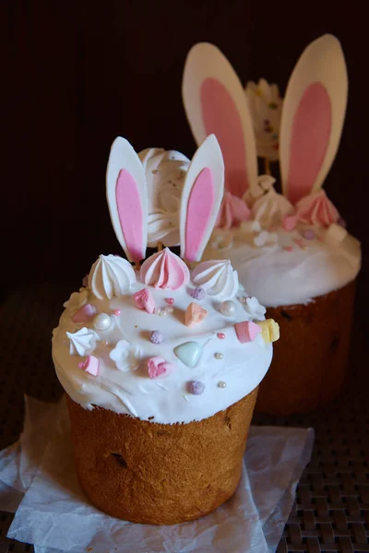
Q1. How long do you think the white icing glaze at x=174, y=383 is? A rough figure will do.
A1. 10 cm

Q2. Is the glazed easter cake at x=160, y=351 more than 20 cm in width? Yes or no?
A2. No

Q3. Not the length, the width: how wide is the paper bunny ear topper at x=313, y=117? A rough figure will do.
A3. 3 cm

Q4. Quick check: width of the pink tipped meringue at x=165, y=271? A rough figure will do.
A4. 2 cm

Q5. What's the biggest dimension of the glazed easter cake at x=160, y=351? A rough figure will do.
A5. 18 cm

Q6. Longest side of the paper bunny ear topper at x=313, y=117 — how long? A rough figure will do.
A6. 10 cm

